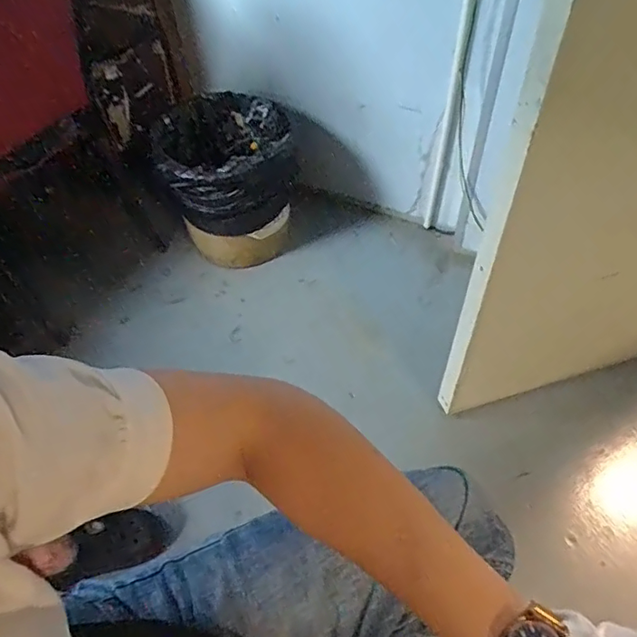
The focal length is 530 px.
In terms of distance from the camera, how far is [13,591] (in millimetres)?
218

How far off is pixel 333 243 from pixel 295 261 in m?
0.135

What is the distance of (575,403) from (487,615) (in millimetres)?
1124

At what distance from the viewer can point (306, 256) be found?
154.1cm

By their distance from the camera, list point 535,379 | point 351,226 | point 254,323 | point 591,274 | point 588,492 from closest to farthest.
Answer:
1. point 591,274
2. point 588,492
3. point 535,379
4. point 254,323
5. point 351,226

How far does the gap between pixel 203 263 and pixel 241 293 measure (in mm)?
129

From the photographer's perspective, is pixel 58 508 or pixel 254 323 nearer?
pixel 58 508

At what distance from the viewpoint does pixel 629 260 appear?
993mm

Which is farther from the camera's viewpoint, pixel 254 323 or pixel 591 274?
pixel 254 323

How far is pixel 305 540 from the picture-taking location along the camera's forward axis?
1.666 ft

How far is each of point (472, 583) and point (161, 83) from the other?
4.143 feet

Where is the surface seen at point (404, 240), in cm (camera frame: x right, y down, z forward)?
(26.7, -24.2, 164.9)

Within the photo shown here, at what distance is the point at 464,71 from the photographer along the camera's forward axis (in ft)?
4.431

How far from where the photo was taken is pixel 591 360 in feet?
4.099

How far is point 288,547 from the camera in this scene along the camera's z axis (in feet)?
1.654

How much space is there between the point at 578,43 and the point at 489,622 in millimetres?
631

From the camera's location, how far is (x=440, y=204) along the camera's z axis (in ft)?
5.295

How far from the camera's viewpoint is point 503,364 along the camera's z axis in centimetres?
113.3

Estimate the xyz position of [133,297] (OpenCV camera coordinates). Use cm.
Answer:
(-46.4, -5.3, 133.9)

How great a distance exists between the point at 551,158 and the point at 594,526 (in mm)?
755

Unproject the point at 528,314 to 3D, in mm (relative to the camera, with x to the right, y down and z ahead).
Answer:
(412, -8, 1046)

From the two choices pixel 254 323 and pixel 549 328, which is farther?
pixel 254 323

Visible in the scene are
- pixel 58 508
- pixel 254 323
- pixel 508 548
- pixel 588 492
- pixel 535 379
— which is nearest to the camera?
pixel 58 508
